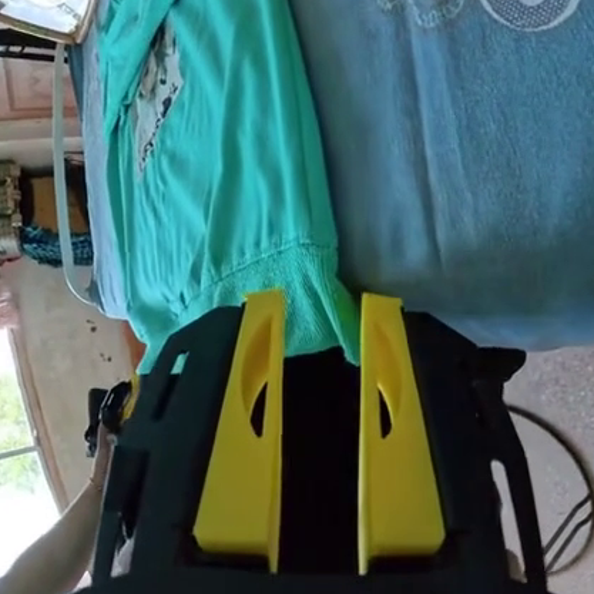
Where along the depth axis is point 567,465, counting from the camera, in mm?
596mm

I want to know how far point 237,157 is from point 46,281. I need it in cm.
325.6cm

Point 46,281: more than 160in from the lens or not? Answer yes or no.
No

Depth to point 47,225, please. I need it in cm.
232.2cm

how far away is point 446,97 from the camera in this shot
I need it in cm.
14.4cm

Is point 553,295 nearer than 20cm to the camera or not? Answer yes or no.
Yes

